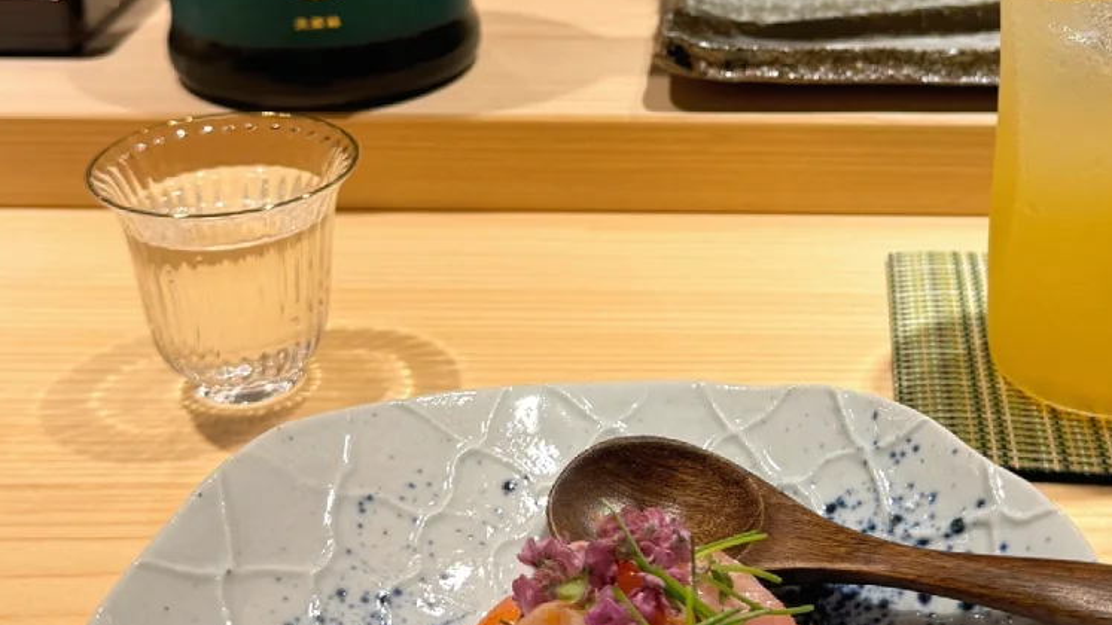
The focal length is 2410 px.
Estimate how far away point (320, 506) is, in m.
0.458
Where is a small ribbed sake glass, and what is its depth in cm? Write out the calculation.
Position in the image: (229, 244)
Edge pixels: (215, 113), (249, 408)
Size in the image = √((249 - 215)² + (408 - 113)²) = 297 px
True size ≈ 6.6 cm
Distance from the camera = focal length · true size / size in the image = 2410 · 6.6 / 297 = 53.6 cm
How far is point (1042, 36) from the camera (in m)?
0.501
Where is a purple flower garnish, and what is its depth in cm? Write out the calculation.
Position in the image: (603, 563)
Edge pixels: (511, 591), (692, 546)
Size in the image = √((692 - 511)² + (591 - 546)²) = 187 px
True size ≈ 3.3 cm
Distance from the camera = focal length · true size / size in the image = 2410 · 3.3 / 187 = 42.5 cm
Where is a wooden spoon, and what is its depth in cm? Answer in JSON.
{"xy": [908, 569], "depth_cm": 43.9}
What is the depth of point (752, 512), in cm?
45.6
